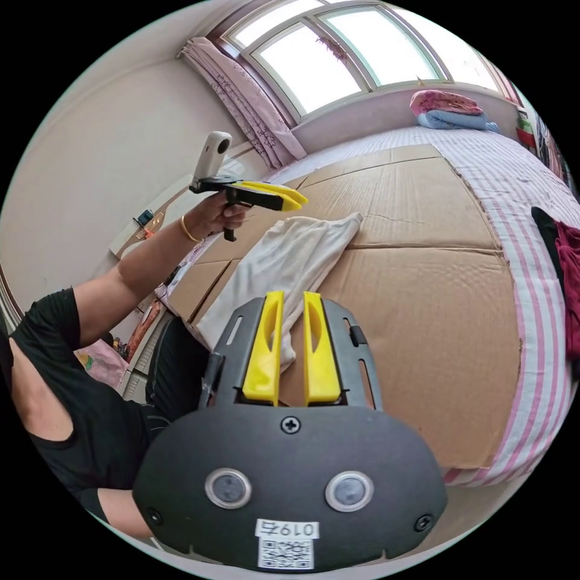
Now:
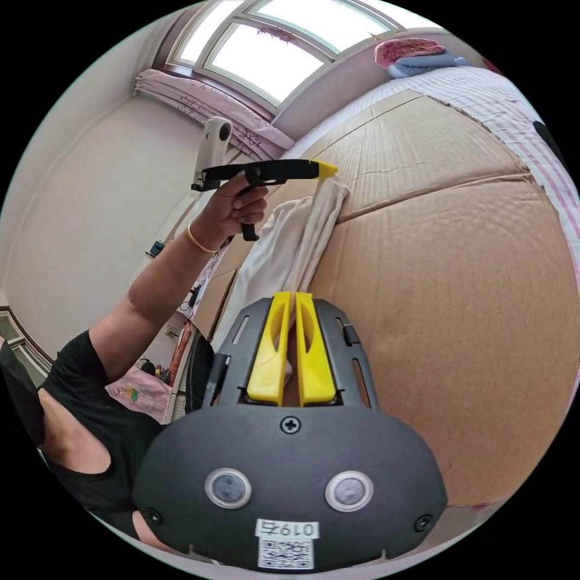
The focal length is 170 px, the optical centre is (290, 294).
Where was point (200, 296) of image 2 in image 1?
[178, 278]
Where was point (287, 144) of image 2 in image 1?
[299, 154]
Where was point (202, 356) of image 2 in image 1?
[174, 338]
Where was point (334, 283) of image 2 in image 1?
[339, 294]
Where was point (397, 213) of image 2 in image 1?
[395, 255]
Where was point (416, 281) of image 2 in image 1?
[400, 304]
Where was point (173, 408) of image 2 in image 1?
[126, 385]
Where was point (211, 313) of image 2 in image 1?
[195, 296]
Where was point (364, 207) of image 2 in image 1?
[370, 243]
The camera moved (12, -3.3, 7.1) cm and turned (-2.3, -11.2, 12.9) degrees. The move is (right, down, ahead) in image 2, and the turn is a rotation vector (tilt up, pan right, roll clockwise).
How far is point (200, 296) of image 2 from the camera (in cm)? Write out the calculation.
In image 1: (178, 278)
Lens distortion: too large to triangulate
Estimated depth ~ 195.6 cm
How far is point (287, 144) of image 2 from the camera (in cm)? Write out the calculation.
In image 1: (299, 154)
Lens distortion: too large to triangulate
Estimated depth ~ 283.4 cm
